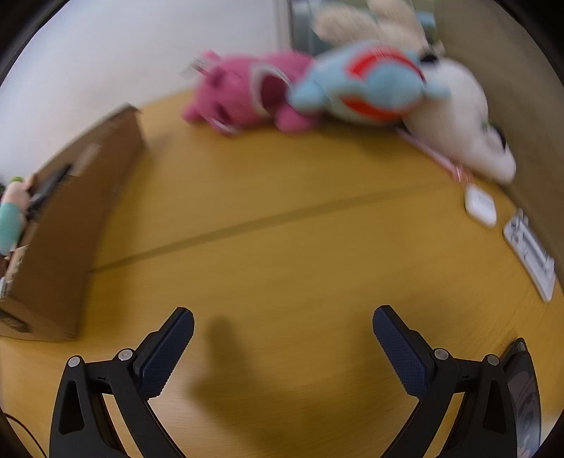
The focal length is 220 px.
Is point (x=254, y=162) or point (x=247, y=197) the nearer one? Point (x=247, y=197).
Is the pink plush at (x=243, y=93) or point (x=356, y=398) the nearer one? Point (x=356, y=398).
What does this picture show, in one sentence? A black two-fingered gripper reaches over a wooden tabletop with soft toys at the back and an open cardboard box on the left.
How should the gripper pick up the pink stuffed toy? Close gently around its soft body and lift it slowly.
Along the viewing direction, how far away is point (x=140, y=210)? 18.4cm.
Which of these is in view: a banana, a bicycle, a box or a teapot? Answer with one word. Box
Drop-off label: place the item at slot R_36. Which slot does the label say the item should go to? The item should go to slot R_36.
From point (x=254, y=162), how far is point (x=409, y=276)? 17.4cm.
